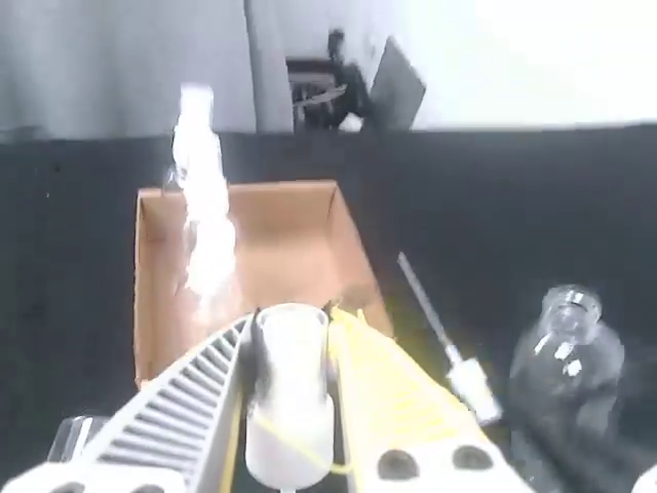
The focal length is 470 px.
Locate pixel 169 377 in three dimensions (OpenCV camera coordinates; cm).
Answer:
(-3.1, 2.9, 10.0)

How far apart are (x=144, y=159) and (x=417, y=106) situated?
0.977 m

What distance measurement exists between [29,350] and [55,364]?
0.86 inches

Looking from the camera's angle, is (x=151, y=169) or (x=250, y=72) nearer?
(x=151, y=169)

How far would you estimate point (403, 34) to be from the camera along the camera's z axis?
1.300 meters

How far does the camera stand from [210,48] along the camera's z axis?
25.03 inches

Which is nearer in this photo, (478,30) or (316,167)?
(316,167)

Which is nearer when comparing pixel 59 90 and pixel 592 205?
pixel 592 205

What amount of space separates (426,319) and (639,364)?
0.184 m

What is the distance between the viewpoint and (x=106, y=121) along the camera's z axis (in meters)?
0.677

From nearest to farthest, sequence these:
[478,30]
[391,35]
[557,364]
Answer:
[557,364], [478,30], [391,35]

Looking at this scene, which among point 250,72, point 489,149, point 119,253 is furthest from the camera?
point 250,72

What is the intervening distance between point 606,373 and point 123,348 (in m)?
0.293

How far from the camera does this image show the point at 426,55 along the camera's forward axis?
1215 mm

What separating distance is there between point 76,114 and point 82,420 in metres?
0.503

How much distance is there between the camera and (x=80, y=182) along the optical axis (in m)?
0.428

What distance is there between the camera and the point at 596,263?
0.461 m

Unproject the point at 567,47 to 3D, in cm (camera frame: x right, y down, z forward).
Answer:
(44.9, -34.7, 84.0)

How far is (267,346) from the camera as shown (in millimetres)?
119

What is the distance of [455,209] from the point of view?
478mm

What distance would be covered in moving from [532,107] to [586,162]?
405mm

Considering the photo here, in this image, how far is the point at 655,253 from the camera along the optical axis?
19.19 inches

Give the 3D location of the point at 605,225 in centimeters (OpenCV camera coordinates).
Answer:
(30.8, -1.7, 50.1)
